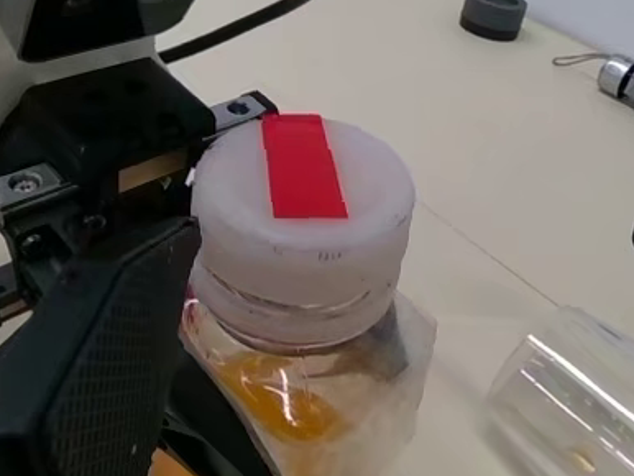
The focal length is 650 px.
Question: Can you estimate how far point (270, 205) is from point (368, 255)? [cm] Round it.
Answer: ~2 cm.

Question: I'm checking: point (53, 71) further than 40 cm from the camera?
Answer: No.

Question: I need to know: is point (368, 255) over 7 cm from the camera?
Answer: Yes.

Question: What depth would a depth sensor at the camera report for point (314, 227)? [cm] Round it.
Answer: ~12 cm.

